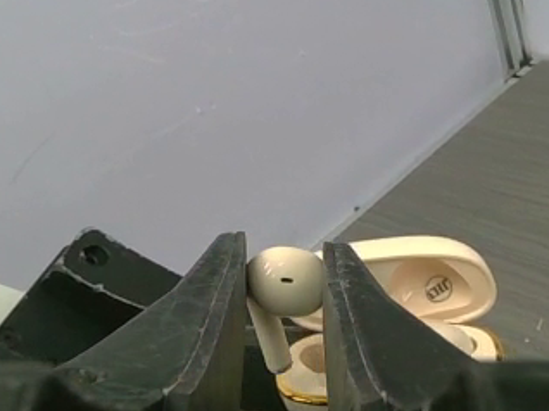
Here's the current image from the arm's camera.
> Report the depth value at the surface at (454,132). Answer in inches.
30.9 inches.
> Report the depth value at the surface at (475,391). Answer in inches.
1.5 inches.
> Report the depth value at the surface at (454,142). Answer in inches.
29.5 inches.
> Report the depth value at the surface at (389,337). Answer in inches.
3.6 inches.
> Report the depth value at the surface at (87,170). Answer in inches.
23.8 inches.
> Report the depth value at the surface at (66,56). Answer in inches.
22.4 inches.
